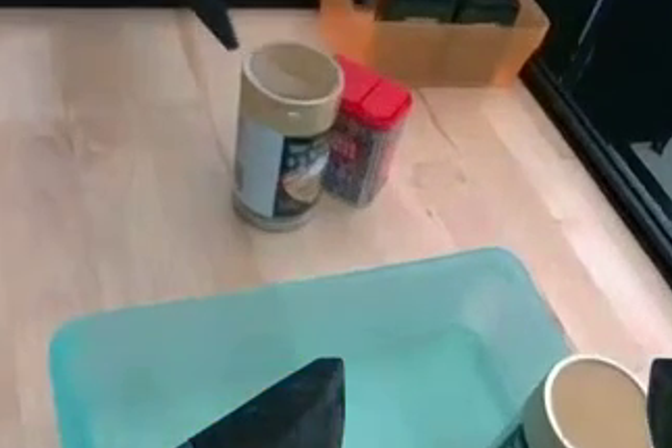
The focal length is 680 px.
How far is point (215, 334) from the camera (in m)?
0.348
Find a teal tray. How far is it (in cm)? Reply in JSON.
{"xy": [440, 328], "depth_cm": 43.5}
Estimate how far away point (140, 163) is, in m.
0.457
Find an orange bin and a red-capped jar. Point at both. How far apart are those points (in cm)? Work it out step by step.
Orange bin: at (421, 53), depth ≈ 56.6 cm
Red-capped jar: at (375, 96), depth ≈ 44.0 cm
Gap across the image ≈ 7.4 cm
Depth gap = 56.6 − 44.0 = 12.6 cm
Distance = √(gap across the image² + depth gap²) = √(7.4² + 12.6²) = 14.6 cm
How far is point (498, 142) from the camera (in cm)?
58.2
